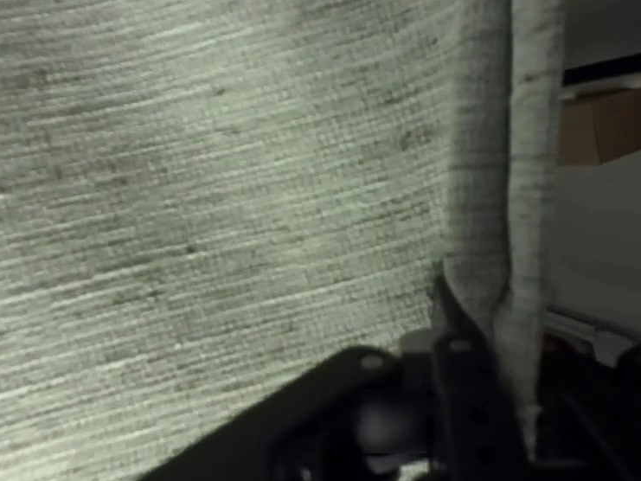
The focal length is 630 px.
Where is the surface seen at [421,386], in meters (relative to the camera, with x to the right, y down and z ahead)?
(0.020, 0.028, 0.122)

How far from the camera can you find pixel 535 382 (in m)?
0.12

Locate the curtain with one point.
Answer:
(136, 164)

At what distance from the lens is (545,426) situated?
0.11 metres

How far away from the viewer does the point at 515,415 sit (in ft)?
0.32

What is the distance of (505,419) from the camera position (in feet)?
0.32

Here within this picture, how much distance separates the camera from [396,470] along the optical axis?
0.411 ft

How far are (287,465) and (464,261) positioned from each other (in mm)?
72

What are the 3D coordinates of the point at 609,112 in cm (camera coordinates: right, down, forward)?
(56.3, -25.1, 121.4)

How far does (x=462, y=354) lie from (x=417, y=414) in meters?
0.01

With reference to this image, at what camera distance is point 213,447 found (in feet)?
0.32

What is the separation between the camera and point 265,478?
0.09 metres

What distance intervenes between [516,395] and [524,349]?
0.01 m

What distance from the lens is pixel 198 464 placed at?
0.10 meters
